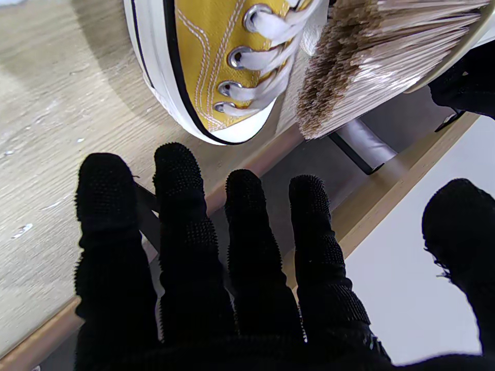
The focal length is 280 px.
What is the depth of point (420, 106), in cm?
52.1
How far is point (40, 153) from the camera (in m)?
0.148
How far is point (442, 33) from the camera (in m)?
0.124
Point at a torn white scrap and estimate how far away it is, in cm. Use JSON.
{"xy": [26, 228], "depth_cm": 18.9}
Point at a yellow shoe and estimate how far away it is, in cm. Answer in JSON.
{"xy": [215, 47], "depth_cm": 11.2}
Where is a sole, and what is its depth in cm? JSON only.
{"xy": [151, 24], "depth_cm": 10.8}
